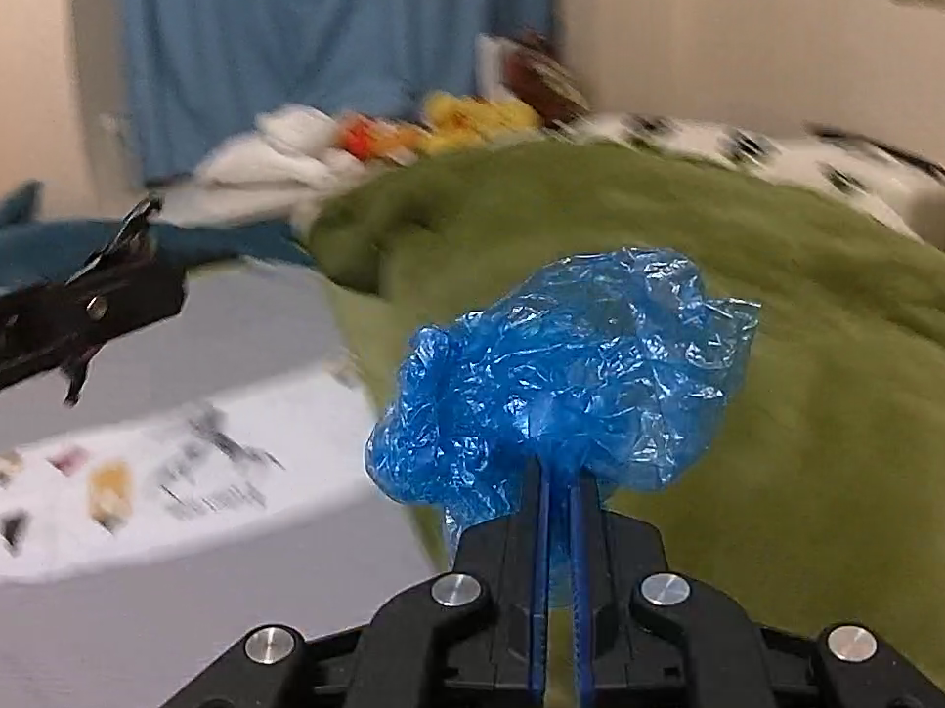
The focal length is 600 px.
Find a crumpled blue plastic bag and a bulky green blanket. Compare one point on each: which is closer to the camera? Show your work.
Crumpled blue plastic bag: at (558, 393), depth ≈ 12.2 cm
Bulky green blanket: at (802, 373), depth ≈ 38.6 cm
Comparison: 12.2 < 38.6
Closer: crumpled blue plastic bag
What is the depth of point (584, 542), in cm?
9.3
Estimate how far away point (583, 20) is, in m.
1.631
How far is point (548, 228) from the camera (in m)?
0.664
